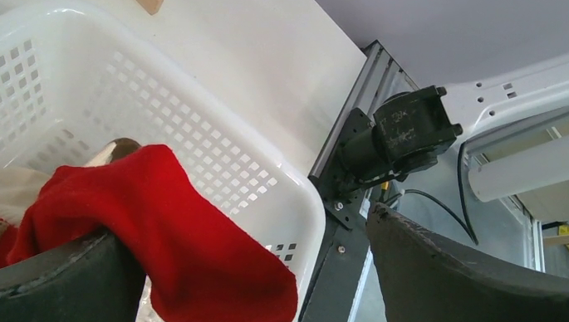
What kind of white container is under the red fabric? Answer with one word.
Basket

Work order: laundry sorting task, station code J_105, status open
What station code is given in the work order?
The station code is J_105.

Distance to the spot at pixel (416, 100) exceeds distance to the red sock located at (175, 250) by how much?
About 288 mm

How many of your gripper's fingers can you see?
You can see two of my gripper's fingers.

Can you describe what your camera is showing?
A piece of red fabric is between my dark gripper fingers over a white plastic basket with holes in its sides, and a black mechanical part is fixed at the edge of the white surface nearby.

